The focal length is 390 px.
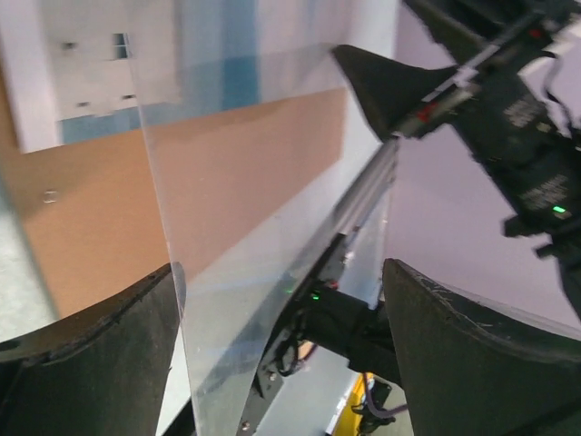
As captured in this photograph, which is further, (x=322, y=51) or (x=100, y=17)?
(x=322, y=51)

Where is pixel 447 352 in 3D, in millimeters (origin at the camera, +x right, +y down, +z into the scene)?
(35, 30, 87)

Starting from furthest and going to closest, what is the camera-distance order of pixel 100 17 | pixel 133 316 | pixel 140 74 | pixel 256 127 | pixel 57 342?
1. pixel 256 127
2. pixel 140 74
3. pixel 100 17
4. pixel 133 316
5. pixel 57 342

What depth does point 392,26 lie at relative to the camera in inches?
17.18

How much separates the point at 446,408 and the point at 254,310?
0.856ft

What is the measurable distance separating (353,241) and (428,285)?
0.435 metres

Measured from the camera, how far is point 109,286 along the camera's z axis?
18.7 cm

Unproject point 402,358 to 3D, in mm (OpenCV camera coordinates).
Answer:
(35, 43, 120)

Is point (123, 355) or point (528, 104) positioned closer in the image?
point (123, 355)

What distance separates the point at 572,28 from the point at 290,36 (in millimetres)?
193

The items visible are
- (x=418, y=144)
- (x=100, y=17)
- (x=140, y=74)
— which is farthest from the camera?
(x=418, y=144)

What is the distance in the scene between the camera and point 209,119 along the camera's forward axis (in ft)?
0.701

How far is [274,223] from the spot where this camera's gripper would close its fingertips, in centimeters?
17.4

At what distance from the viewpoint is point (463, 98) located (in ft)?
0.883

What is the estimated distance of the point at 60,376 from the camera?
0.065m

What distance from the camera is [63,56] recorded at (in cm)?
13.6

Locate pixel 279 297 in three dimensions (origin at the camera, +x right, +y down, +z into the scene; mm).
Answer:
(-11, 77, 377)

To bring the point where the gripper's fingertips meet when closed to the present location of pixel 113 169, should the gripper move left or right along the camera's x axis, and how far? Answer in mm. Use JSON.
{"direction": "left", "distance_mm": 74}

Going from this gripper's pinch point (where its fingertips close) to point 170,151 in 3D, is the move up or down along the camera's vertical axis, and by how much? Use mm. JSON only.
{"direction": "up", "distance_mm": 52}

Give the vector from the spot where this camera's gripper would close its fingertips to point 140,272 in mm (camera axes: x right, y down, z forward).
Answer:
(-76, 10, 52)

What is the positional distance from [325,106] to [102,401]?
30.2 cm

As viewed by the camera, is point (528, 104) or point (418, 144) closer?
point (528, 104)

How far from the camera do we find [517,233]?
29.7 centimetres

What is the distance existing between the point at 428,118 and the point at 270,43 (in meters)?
0.126

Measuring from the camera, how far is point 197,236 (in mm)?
236

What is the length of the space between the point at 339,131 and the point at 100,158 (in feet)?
0.860

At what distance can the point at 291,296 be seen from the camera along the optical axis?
0.403m
